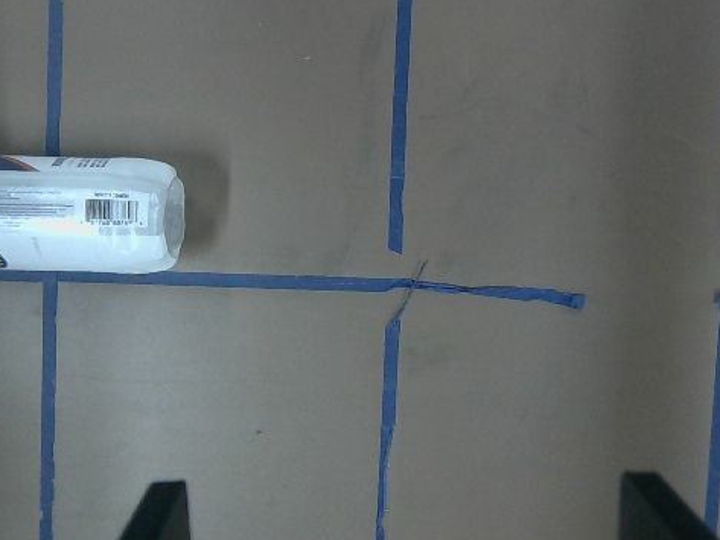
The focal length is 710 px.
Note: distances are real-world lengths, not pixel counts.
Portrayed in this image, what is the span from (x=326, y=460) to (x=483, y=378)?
125 mm

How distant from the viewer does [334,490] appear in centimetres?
51.0

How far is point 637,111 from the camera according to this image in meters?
0.492

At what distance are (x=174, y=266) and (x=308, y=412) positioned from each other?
0.459 feet

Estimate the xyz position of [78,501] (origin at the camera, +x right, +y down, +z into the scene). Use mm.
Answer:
(-201, 165, 507)

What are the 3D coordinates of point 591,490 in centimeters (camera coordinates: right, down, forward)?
(16.4, 15.7, 51.3)

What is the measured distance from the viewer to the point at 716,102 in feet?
1.617

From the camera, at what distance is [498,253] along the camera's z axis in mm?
499

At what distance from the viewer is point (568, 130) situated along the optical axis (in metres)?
0.493

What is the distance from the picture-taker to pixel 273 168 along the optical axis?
0.491m

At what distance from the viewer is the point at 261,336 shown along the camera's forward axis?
501 millimetres

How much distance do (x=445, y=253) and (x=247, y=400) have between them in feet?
0.572

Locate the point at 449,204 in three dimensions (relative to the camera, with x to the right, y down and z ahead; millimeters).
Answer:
(63, -46, 495)

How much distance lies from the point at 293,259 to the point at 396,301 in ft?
0.258

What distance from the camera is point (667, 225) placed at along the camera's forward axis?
1.639ft

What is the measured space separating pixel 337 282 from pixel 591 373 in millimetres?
191

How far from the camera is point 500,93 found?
490mm

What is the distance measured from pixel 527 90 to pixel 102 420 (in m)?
0.379
